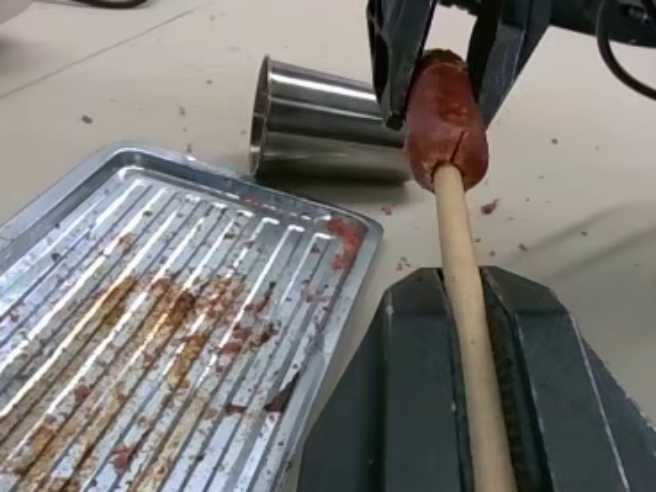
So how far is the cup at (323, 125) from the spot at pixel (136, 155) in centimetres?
9.1 cm.
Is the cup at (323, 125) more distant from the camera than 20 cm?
Yes.
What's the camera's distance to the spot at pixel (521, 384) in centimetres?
6.8 cm.
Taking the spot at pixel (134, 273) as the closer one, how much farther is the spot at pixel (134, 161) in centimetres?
6.6 cm.
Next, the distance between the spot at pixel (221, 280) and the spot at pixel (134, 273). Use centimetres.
3.3 cm.
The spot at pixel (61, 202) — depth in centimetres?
31.0 cm.
